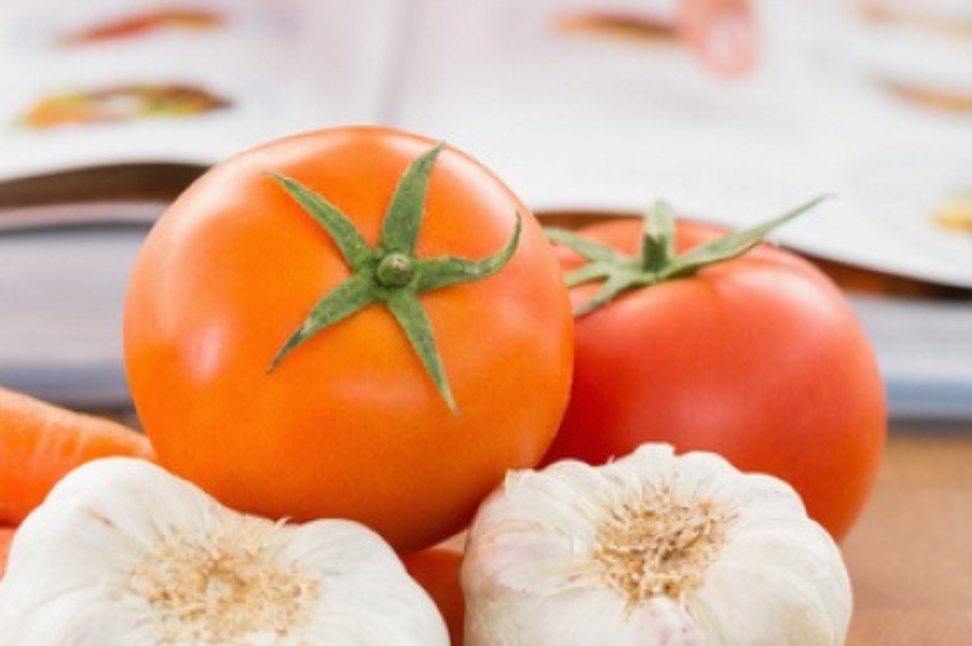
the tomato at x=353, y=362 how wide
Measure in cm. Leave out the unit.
7.0
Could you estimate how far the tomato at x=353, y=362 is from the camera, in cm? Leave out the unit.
61.9
